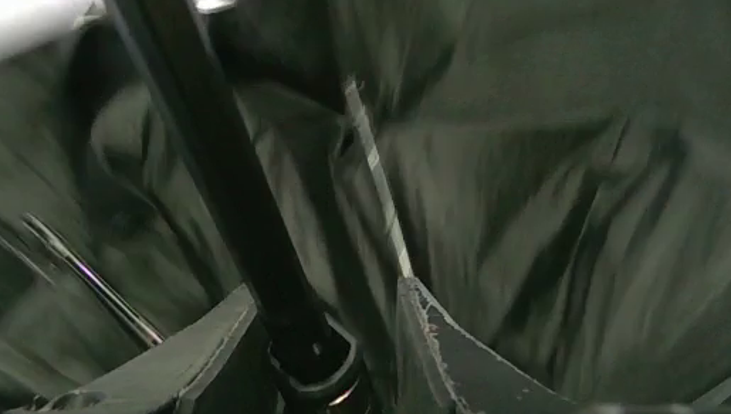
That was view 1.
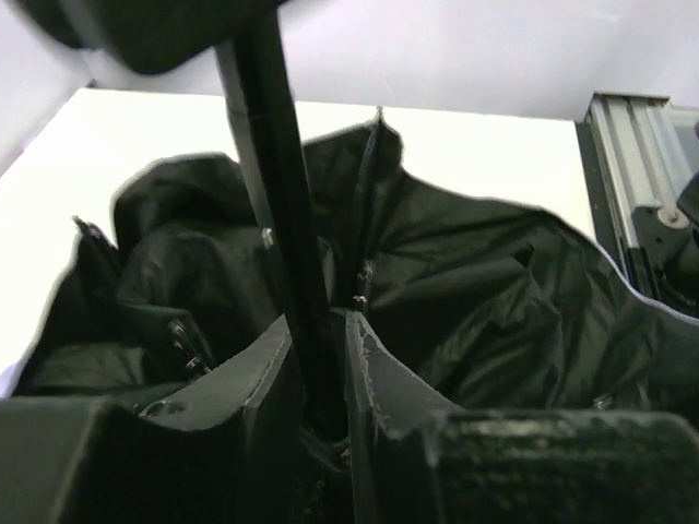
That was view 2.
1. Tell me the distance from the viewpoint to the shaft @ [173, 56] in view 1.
7.8 cm
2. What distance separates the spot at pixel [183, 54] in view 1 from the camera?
7.8 cm
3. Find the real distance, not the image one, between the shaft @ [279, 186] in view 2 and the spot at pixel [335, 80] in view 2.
63.5 cm
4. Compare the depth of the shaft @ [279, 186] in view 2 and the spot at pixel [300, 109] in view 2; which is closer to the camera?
the shaft @ [279, 186] in view 2
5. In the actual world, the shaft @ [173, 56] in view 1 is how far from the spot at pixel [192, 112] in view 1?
0.8 cm
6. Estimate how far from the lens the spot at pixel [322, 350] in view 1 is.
11.2 cm
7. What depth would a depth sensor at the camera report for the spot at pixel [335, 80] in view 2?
67.0 cm
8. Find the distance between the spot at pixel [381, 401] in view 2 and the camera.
7.8 cm
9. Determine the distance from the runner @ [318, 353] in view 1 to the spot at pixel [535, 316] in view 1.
17.0 cm
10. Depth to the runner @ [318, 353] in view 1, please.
11.1 cm
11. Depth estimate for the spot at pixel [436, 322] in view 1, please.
10.7 cm
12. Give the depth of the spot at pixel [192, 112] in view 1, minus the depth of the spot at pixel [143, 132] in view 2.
-54.2 cm
